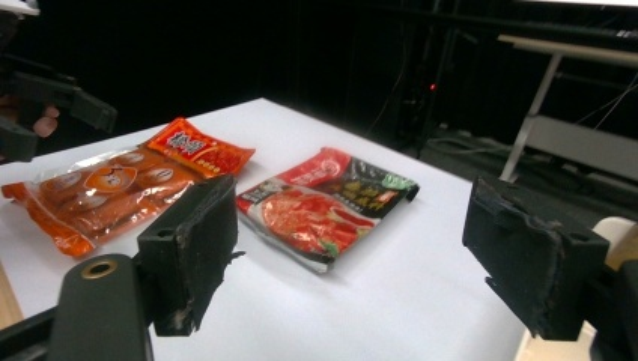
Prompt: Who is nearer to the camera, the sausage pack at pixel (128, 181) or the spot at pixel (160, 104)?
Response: The sausage pack at pixel (128, 181)

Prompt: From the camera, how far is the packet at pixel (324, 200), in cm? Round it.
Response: 37cm

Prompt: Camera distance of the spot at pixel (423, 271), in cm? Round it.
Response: 33cm

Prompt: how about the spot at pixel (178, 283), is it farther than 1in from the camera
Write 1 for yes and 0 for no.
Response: 1

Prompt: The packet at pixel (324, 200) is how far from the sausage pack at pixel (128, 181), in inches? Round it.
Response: 10in

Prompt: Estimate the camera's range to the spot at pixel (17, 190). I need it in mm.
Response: 375mm

